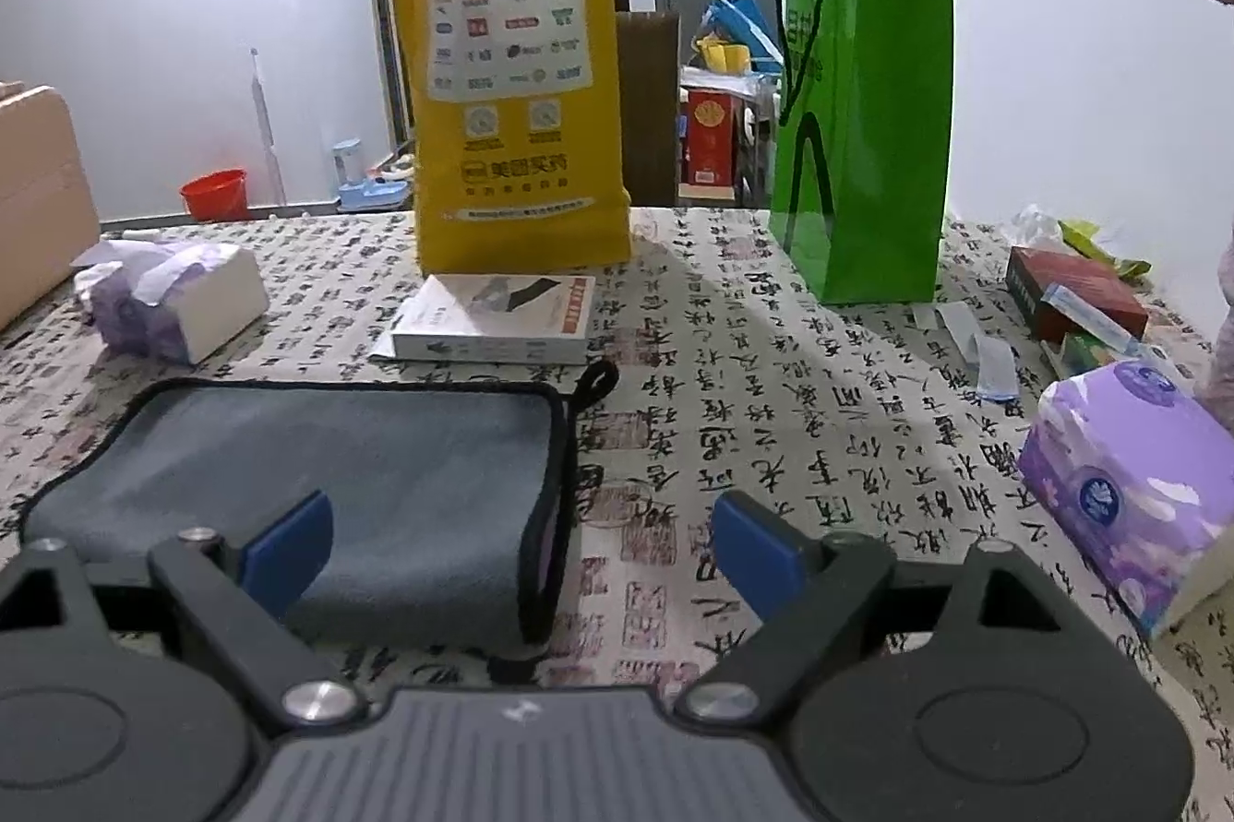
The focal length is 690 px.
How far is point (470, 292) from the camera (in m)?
0.503
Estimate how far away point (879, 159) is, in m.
0.430
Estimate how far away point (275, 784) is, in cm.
4.3
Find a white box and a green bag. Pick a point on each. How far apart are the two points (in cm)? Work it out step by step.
White box: pixel (468, 319), depth ≈ 46.9 cm
Green bag: pixel (868, 19), depth ≈ 38.2 cm
Gap across the image ≈ 33.5 cm
Depth gap = 46.9 - 38.2 = 8.7 cm
Total distance = sqrt(gap across the image^2 + depth gap^2) = sqrt(33.5^2 + 8.7^2) = 34.6 cm
